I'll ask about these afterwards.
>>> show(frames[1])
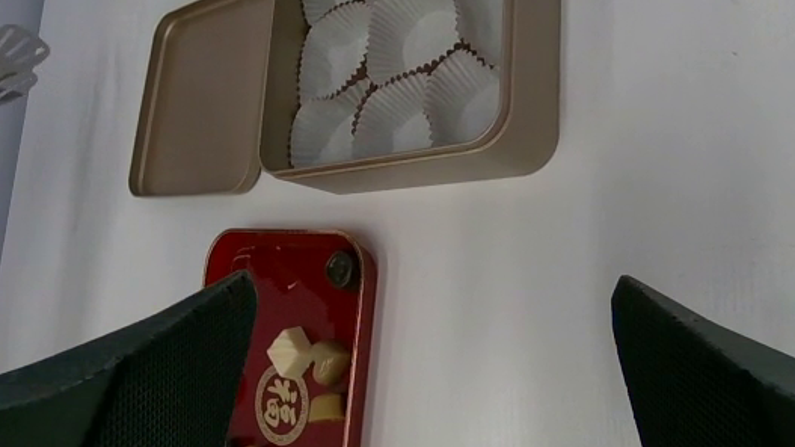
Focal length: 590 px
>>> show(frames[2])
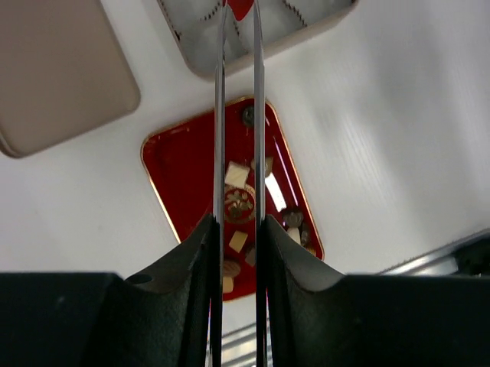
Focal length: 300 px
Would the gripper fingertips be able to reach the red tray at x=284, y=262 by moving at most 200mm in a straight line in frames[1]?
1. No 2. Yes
1
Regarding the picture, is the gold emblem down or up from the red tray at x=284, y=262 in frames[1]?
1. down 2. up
1
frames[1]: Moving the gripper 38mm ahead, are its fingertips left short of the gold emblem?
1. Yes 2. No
1
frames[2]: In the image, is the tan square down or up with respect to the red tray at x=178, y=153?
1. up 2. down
2
